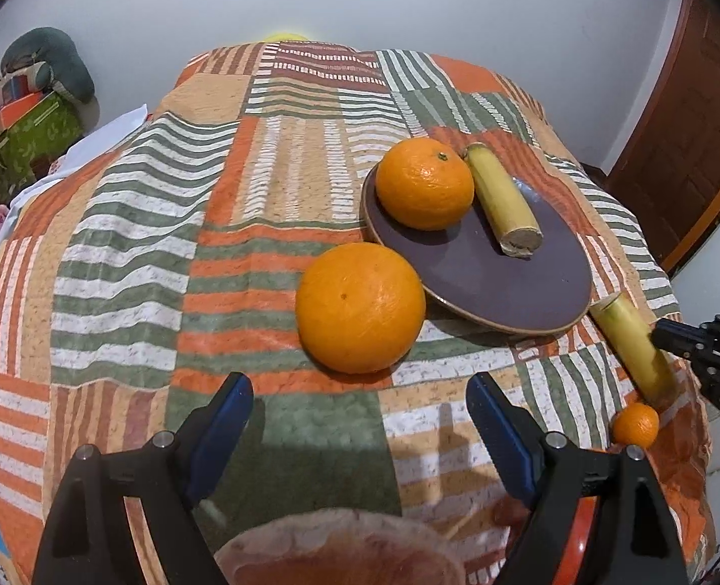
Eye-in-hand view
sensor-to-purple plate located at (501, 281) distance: 199 millimeters
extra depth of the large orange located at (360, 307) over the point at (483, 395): 33 millimeters
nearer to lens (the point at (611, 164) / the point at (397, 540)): the point at (397, 540)
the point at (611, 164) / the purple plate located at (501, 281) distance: 2282 millimeters
